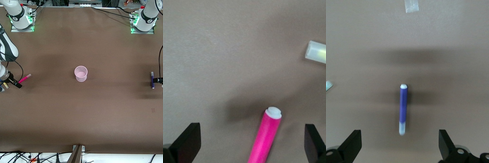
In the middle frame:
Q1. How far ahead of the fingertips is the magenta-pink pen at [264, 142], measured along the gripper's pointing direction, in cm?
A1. 0.5 centimetres

